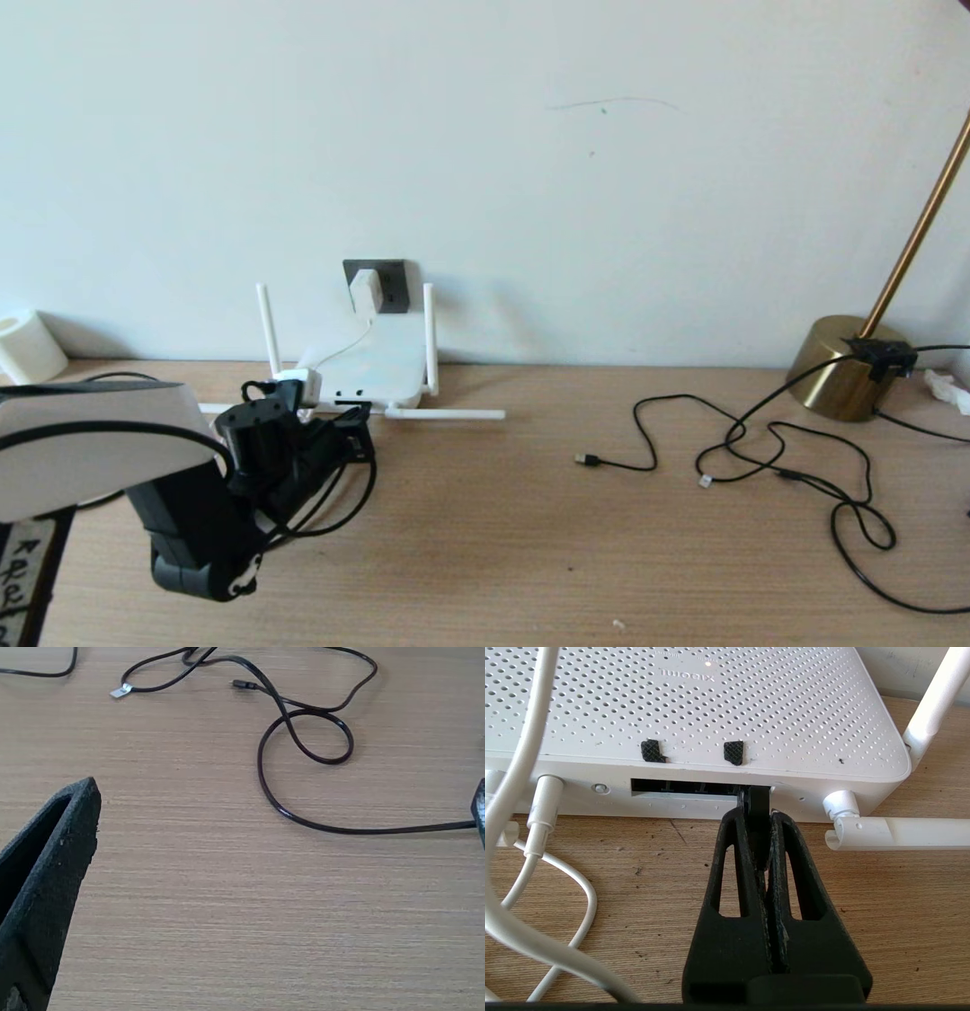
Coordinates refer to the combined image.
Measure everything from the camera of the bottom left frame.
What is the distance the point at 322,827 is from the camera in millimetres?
306

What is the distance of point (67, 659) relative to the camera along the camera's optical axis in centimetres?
44.1

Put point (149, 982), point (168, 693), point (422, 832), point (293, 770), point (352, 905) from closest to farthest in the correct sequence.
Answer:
point (149, 982), point (352, 905), point (422, 832), point (293, 770), point (168, 693)

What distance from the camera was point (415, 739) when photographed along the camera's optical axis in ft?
1.21

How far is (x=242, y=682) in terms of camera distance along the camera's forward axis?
407mm

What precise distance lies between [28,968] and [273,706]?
0.34 meters

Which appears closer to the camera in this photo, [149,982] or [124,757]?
[149,982]

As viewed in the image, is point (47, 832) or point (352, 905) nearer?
point (47, 832)

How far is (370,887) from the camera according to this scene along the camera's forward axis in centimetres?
28.2

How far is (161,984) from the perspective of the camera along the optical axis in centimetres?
24.6

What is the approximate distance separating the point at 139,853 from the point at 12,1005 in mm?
226

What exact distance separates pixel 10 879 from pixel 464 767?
0.33 meters

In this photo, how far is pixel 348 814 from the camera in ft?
1.05

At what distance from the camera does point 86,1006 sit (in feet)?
0.79

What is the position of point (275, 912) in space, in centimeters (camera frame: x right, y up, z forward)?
(1.9, -4.6, 27.2)

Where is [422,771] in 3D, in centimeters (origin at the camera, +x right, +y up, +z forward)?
(12.9, 4.1, 34.4)

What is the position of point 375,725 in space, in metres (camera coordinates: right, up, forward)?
(0.106, 0.082, 0.378)

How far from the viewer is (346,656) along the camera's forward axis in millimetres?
440

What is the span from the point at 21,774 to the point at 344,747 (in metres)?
0.23

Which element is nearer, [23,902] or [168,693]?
[23,902]

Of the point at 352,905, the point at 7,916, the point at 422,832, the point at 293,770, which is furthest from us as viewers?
the point at 293,770

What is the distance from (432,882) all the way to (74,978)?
203mm

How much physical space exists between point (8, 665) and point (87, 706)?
0.11 metres
